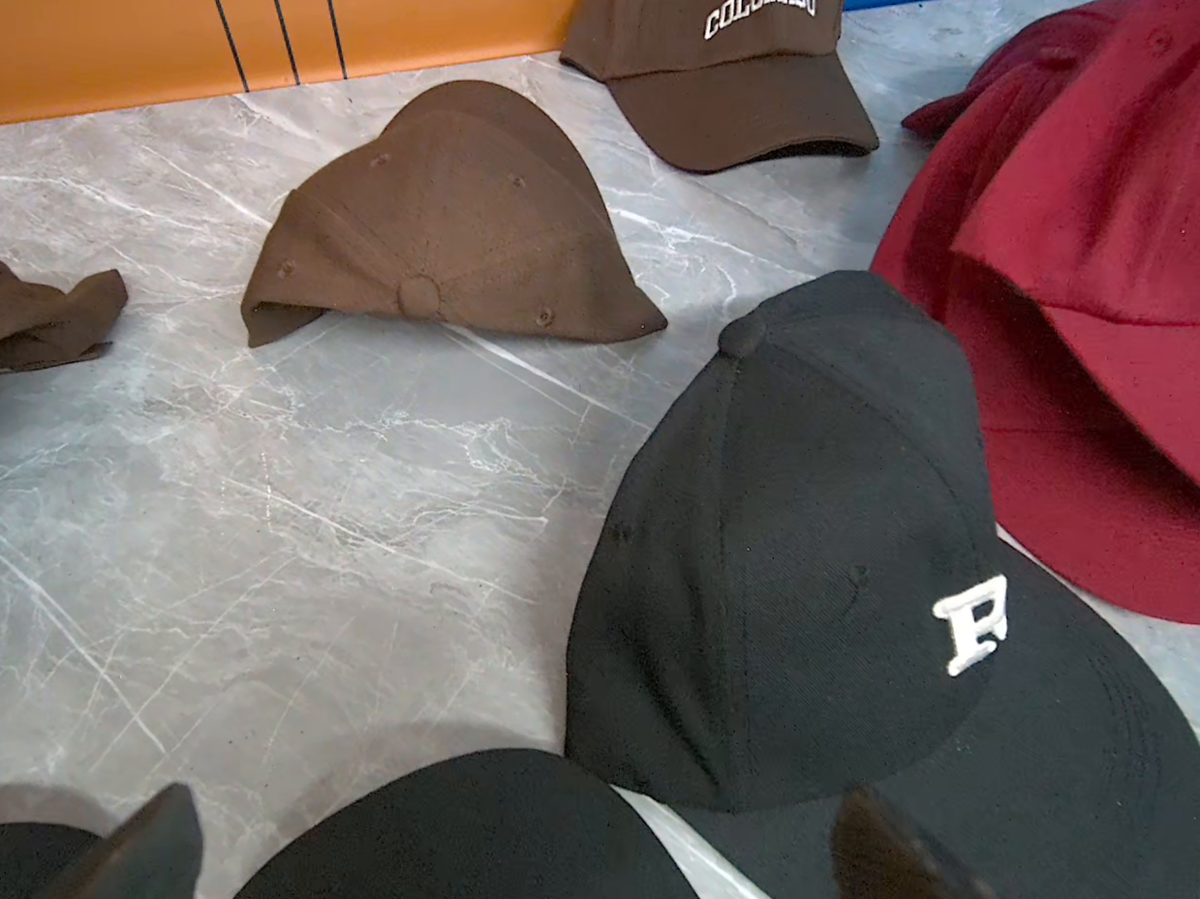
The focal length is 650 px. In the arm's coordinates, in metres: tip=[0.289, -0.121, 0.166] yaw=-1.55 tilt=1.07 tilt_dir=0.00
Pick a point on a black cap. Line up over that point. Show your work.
Black cap: at (817, 640)
Going straight down, the gripper lands at: (512, 873)
Error right in the picture ≈ 0.089 m
Error up in the picture ≈ 0.052 m
Picture right, in the arm's axes = (cos(yaw), sin(yaw)) = (cos(-1.55), sin(-1.55)) = (0.021, -1.000)
Picture up, in the arm's axes = (-sin(yaw), cos(yaw)) = (1.000, 0.021)
Move = error right · picture right + error up · picture up = 0.089 · (0.021, -1.000) + 0.052 · (1.000, 0.021) = (0.054, -0.088) m
Goal = tip + move = (0.289, -0.121) + (0.054, -0.088) = (0.343, -0.209) m
Distance to move = √(0.054² + (-0.088)²) = 0.103 m
Already lined up (within 0.02 m)? 0.103 ≥ 0.02, so no
